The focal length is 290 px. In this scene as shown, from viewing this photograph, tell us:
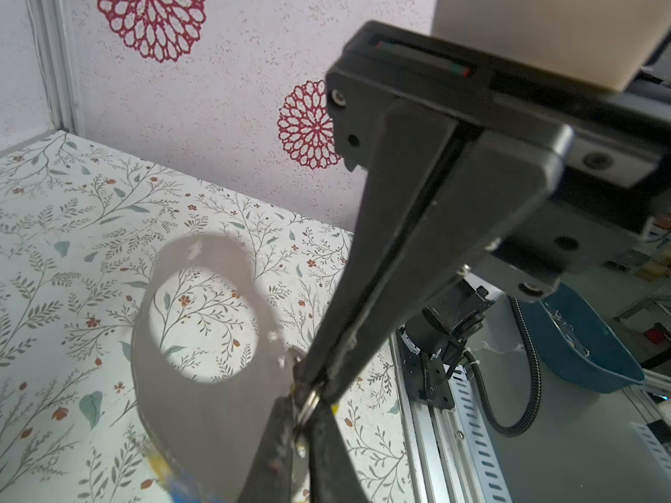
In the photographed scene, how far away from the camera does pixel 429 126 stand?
3.37 inches

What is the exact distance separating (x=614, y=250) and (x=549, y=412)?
561mm

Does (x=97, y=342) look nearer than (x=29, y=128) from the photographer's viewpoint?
Yes

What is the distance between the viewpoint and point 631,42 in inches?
3.00

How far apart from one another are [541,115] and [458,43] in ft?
0.109

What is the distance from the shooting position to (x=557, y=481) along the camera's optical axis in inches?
17.34

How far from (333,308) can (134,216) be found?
0.504 m

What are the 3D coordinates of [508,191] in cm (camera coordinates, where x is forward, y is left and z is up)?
(7.8, -4.3, 1.4)

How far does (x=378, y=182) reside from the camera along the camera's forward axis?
3.43 inches

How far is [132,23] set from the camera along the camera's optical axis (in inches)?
19.38

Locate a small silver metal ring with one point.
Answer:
[309,402]

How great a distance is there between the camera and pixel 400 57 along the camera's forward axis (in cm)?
9.8

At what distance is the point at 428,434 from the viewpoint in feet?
1.328

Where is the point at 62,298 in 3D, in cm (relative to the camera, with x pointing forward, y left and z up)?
(31.9, 33.5, -5.4)

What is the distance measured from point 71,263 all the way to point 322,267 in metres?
0.386

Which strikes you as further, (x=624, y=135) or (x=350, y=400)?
(x=350, y=400)

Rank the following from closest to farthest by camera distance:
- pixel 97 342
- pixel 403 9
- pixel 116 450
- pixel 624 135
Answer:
pixel 624 135, pixel 116 450, pixel 97 342, pixel 403 9

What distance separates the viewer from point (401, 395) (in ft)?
1.407
